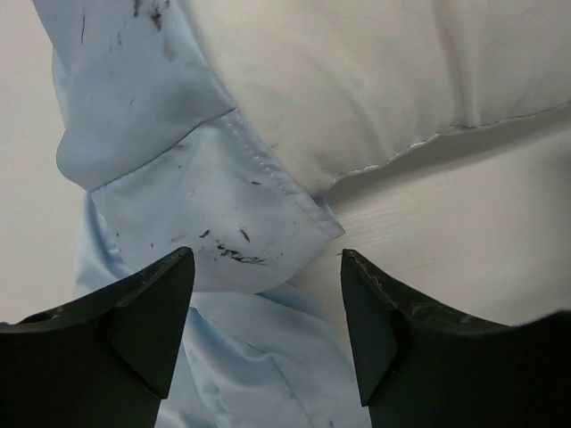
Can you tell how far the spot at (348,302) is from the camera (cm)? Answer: 13.3cm.
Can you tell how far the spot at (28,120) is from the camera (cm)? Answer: 33.2cm.
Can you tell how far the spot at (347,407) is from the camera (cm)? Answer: 28.5cm.
